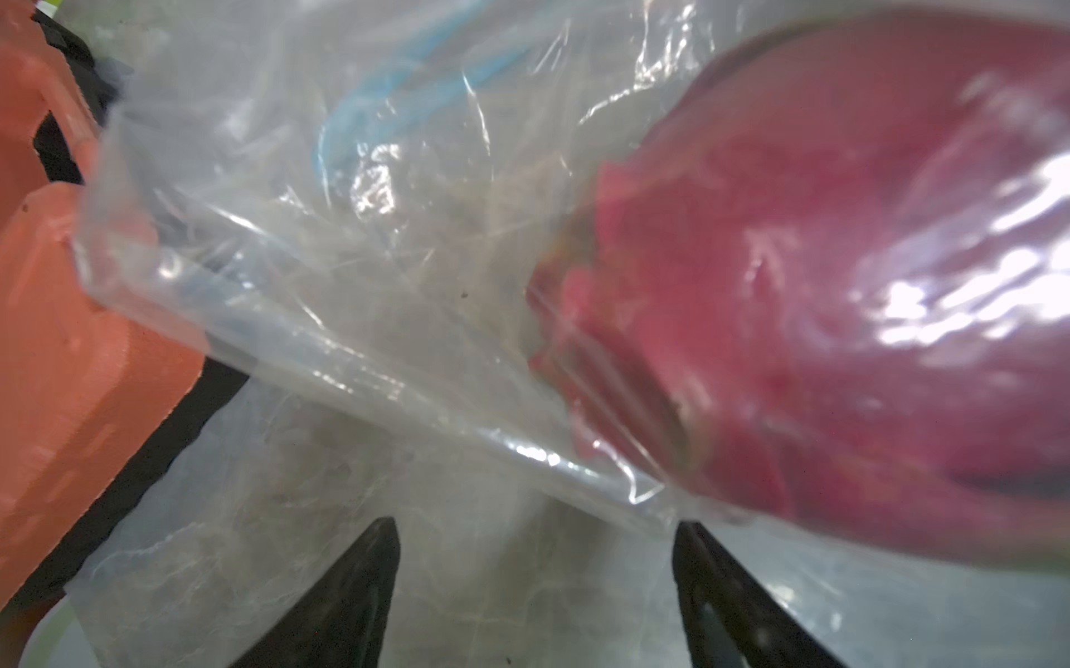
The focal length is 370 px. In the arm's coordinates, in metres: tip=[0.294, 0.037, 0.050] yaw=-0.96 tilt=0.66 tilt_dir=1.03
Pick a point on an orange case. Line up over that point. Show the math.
Orange case: at (95, 379)
Spot straight below the gripper: (568, 495)
Gap right in the image ≈ -0.155 m
Gap up in the image ≈ 0.039 m
Image right, in the arm's axes = (cos(yaw), sin(yaw)) = (cos(-0.96), sin(-0.96)) = (0.574, -0.819)
Image up, in the arm's axes = (-sin(yaw), cos(yaw)) = (0.819, 0.574)
Move = gap right × image right + gap up × image up = -0.155 × (0.574, -0.819) + 0.039 × (0.819, 0.574) = (-0.057, 0.149) m
Target = tip + move = (0.294, 0.037) + (-0.057, 0.149) = (0.237, 0.186) m
Distance to move = √((-0.057)² + 0.149²) = 0.160 m
Lined up to begin with (within 0.02 m)? 0.160 ≥ 0.02, so no
